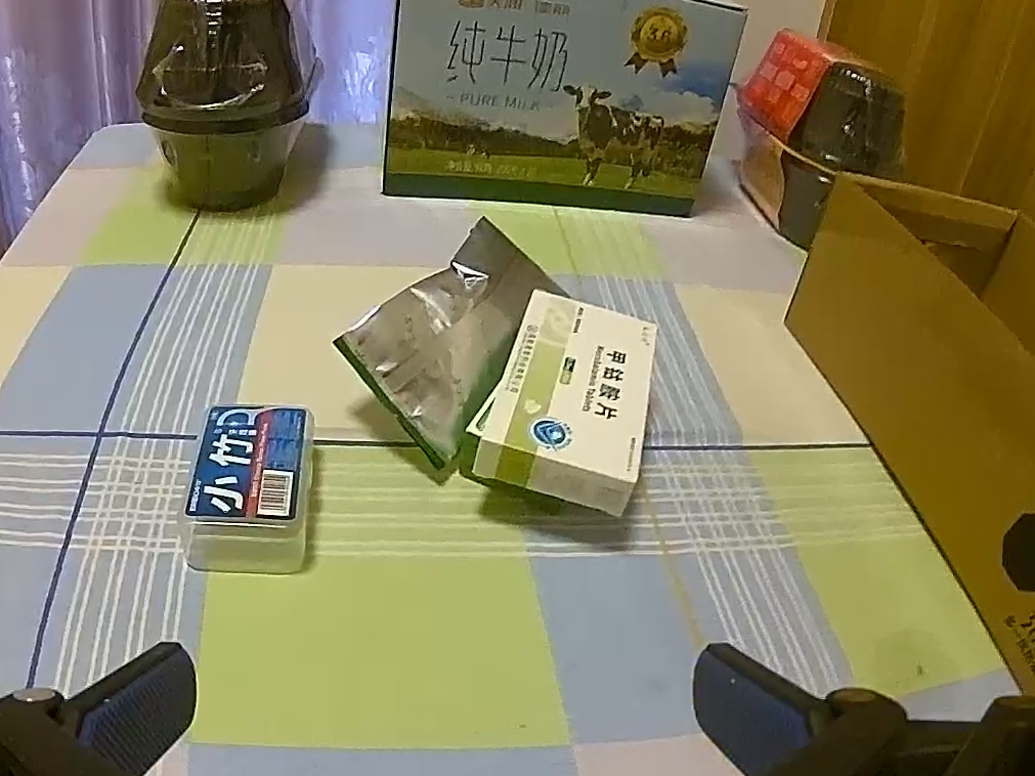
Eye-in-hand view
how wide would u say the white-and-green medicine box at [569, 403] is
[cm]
7.1 centimeters or so.
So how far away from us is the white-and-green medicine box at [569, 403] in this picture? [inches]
13.8 inches.
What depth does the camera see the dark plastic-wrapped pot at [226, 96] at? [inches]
I'd say 18.5 inches.
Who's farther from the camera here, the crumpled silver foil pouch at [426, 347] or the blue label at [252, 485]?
That would be the crumpled silver foil pouch.
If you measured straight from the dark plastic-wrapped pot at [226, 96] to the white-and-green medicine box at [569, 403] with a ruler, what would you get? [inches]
It comes to 13.0 inches.
